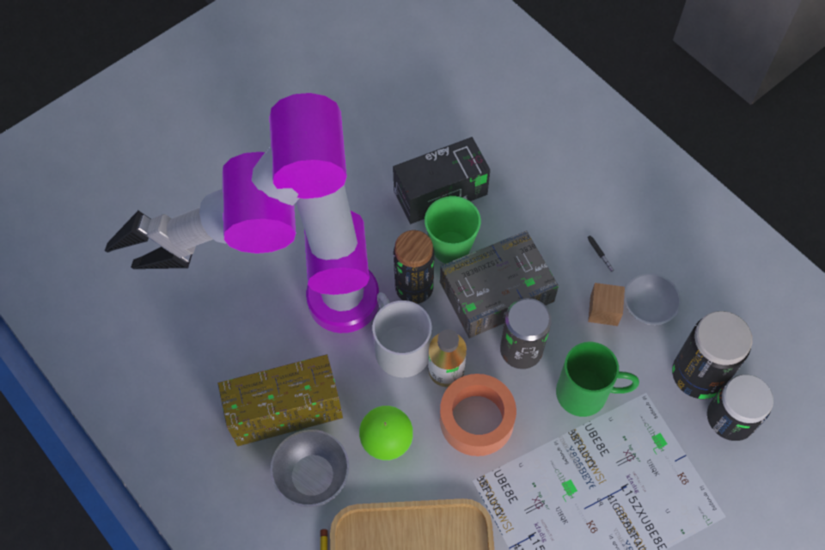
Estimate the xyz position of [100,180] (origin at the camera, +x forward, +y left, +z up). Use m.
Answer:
(1.738, 0.523, 0.159)

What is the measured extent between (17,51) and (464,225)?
1608 millimetres

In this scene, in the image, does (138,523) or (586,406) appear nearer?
(138,523)

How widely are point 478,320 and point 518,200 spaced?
25.9cm

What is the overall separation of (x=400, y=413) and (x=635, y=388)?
1.130 feet

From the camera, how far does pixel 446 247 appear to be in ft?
5.22

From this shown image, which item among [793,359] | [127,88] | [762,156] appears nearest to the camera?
[793,359]

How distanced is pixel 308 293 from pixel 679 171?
0.65m

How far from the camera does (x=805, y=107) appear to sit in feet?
8.55

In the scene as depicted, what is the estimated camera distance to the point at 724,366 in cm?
143.9

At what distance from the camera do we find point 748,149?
2.55m

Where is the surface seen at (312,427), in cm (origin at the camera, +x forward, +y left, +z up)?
(154.4, 14.9, -22.7)

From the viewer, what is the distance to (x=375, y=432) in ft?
4.82

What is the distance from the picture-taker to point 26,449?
2.23 m

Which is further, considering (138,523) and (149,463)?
(149,463)

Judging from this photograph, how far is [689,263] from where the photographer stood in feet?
5.45

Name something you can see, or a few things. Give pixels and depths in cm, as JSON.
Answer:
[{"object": "box", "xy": [496, 282], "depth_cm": 158.2}, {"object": "bowl", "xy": [309, 468], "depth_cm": 151.2}]

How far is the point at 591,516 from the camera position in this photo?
1482 mm
